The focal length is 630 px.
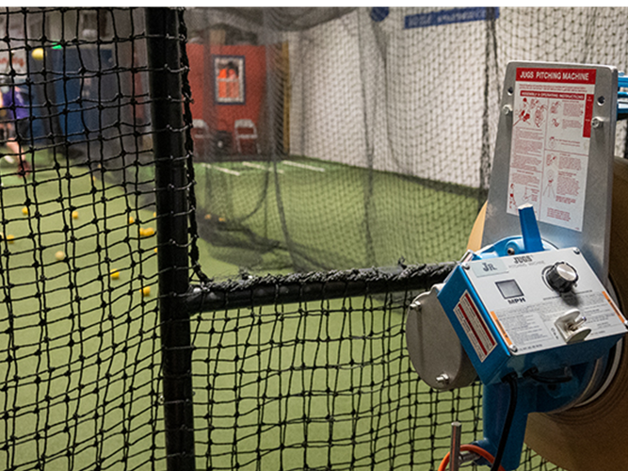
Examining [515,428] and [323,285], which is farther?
[323,285]

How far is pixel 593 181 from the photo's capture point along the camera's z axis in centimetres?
96

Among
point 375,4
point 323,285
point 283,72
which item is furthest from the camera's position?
point 283,72

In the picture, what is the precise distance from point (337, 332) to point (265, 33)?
2628mm

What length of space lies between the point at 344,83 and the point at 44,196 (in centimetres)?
384

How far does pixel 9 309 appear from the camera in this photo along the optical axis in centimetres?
129

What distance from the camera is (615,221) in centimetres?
100

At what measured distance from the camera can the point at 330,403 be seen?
279 cm

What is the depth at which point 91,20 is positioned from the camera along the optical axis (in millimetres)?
9032

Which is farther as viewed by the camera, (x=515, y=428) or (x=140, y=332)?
(x=140, y=332)

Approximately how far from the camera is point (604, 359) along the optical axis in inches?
39.1

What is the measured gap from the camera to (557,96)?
1.00m

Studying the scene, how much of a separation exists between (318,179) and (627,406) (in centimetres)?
611

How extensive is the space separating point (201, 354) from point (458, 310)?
2371 mm

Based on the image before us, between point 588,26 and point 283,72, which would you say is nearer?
point 588,26

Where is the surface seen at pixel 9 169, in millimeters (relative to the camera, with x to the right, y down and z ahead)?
(-4329, -945, 9089)

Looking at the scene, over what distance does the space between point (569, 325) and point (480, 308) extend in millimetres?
126

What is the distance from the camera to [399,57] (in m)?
5.90

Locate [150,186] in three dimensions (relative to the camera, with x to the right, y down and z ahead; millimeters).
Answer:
(-1550, -459, 6024)

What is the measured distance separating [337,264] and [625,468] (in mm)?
3384

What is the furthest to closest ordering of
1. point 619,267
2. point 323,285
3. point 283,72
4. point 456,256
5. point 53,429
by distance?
1. point 283,72
2. point 456,256
3. point 53,429
4. point 323,285
5. point 619,267

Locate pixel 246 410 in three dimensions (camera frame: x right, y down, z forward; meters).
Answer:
(-0.28, 0.73, 2.66)

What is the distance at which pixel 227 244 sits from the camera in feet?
16.1
